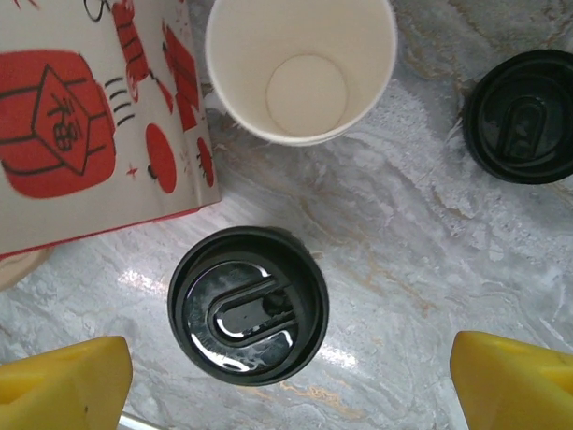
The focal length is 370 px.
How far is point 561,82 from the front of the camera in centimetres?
25.1

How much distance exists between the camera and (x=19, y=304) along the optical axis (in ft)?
1.101

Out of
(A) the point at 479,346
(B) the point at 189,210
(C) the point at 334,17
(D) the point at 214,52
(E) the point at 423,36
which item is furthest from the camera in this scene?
(E) the point at 423,36

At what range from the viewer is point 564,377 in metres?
0.071

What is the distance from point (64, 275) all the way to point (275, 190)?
0.208m

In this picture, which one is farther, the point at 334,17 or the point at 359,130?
the point at 359,130

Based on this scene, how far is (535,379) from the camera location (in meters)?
0.066

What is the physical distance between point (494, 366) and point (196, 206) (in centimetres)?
20.2

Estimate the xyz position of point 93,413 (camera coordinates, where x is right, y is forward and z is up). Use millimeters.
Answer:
(-42, 78, -43)

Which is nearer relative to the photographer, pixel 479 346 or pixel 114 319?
pixel 479 346

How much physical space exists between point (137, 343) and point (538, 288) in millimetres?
341

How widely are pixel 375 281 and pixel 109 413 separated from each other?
0.801 feet

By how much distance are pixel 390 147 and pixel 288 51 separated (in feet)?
0.350

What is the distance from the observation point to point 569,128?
10.11 inches

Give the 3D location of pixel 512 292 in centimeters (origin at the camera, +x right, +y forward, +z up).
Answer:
(18.1, 28.9, -6.2)

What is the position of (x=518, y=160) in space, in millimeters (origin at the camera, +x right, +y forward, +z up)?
(169, 264, 40)

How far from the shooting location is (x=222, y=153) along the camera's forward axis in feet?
0.995

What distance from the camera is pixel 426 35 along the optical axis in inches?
10.96

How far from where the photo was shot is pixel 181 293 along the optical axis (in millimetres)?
188

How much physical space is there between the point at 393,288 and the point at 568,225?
142mm

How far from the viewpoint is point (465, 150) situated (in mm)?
283

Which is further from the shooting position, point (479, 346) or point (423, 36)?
point (423, 36)

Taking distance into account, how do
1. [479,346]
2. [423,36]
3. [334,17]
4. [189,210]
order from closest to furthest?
[479,346] < [334,17] < [189,210] < [423,36]
